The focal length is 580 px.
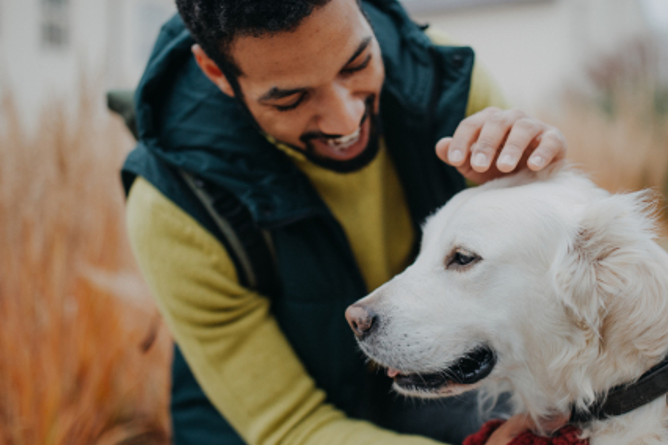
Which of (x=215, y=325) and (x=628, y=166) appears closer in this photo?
(x=215, y=325)

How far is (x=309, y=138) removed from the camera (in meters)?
1.55

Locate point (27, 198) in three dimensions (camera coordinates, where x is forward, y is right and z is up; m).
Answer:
(2.69, -1.39, 0.11)

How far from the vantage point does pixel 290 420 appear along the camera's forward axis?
1628mm

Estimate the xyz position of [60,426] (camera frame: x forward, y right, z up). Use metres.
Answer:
(2.38, -1.11, -0.84)

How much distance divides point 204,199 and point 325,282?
42 cm

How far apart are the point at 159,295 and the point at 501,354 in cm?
93

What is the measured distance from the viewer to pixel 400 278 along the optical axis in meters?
1.42

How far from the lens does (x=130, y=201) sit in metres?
1.66

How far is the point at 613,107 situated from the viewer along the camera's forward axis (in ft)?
23.0

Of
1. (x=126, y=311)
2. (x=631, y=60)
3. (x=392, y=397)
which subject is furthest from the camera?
(x=631, y=60)

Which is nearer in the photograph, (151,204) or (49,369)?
(151,204)

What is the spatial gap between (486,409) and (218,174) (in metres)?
1.13

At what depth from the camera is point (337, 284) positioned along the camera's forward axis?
67.0 inches

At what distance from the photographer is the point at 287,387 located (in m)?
1.64

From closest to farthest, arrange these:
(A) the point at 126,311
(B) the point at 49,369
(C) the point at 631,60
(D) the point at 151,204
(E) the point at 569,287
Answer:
1. (E) the point at 569,287
2. (D) the point at 151,204
3. (B) the point at 49,369
4. (A) the point at 126,311
5. (C) the point at 631,60

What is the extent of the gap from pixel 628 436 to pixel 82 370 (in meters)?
2.29

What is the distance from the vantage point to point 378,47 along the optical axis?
1607 mm

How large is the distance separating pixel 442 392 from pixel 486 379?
134mm

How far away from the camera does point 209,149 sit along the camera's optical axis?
1574 millimetres

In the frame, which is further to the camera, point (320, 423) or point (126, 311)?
point (126, 311)

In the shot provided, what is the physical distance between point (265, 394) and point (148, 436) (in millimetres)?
1786

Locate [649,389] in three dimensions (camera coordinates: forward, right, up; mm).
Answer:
(1221, 693, -366)
